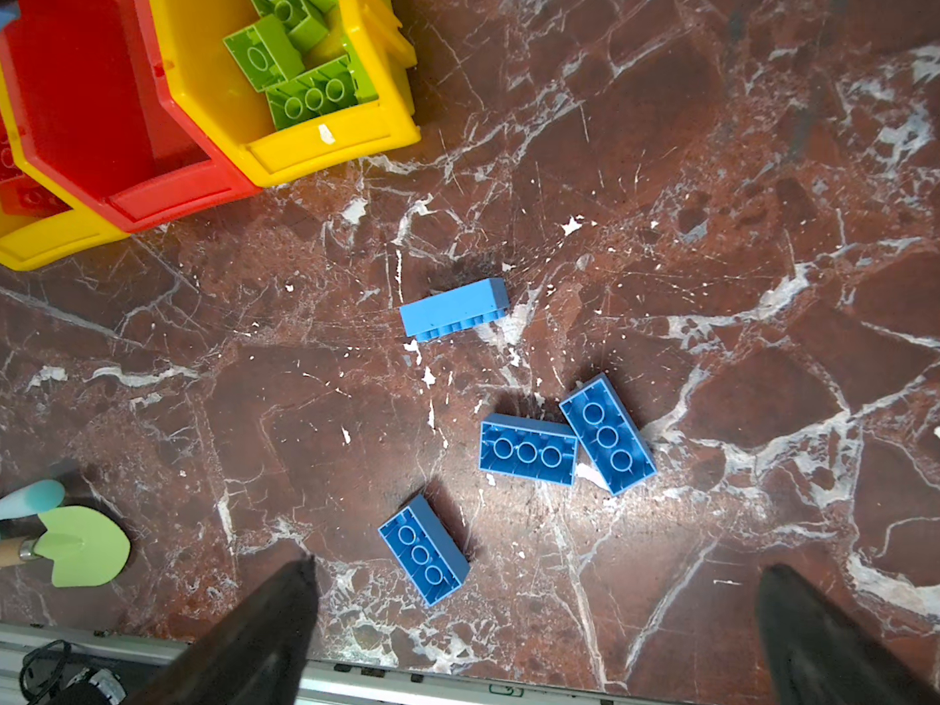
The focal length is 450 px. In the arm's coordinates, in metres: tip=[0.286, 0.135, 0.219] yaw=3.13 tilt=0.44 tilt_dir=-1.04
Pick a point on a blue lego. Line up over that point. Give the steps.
Blue lego: pixel (415, 535)
Where the gripper would land: (598, 384)
Gap right in the image ~ -0.125 m
Gap up in the image ~ -0.105 m
Image right, in the arm's axes = (cos(yaw), sin(yaw)) = (cos(3.13), sin(3.13)) = (-1.000, 0.012)
Image up, in the arm's axes = (-sin(yaw), cos(yaw)) = (-0.012, -1.000)
Move = gap right * image right + gap up * image up = -0.125 * (-1.000, 0.012) + (-0.105) * (-0.012, -1.000) = (0.126, 0.103) m
New position = tip + move = (0.286, 0.135) + (0.126, 0.103) = (0.412, 0.238) m
Length of the move = sqrt(0.126**2 + 0.103**2) = 0.163 m
Lined up before the move (within 0.02 m)? 0.163 >= 0.02, so no
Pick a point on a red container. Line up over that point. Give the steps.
Red container: pixel (101, 134)
Where the gripper would land: (598, 384)
Gap right in the image ~ -0.350 m
Gap up in the image ~ 0.159 m
Image right, in the arm's axes = (cos(yaw), sin(yaw)) = (cos(3.13), sin(3.13)) = (-1.000, 0.012)
Image up, in the arm's axes = (-sin(yaw), cos(yaw)) = (-0.012, -1.000)
Move = gap right * image right + gap up * image up = -0.350 * (-1.000, 0.012) + 0.159 * (-0.012, -1.000) = (0.348, -0.163) m
New position = tip + move = (0.286, 0.135) + (0.348, -0.163) = (0.634, -0.028) m
Length of the move = sqrt(0.348**2 + (-0.163)**2) = 0.384 m
Lined up before the move (within 0.02 m)? 0.384 >= 0.02, so no
